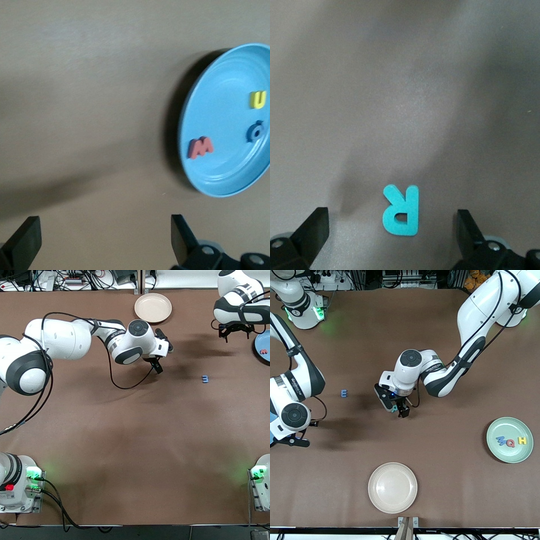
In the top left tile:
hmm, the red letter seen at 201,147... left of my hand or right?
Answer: right
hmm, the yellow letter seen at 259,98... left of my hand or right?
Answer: right
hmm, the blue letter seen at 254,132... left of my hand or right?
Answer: right
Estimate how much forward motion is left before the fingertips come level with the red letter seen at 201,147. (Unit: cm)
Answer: 11.6 centimetres
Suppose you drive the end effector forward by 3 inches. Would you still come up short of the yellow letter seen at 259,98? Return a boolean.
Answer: true
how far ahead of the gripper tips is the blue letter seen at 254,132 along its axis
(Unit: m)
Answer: 0.152 metres
